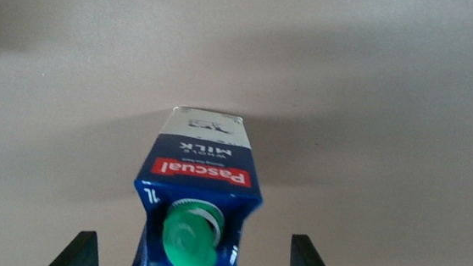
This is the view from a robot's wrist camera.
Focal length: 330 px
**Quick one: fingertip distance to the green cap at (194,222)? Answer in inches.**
Roughly 0.6 inches.

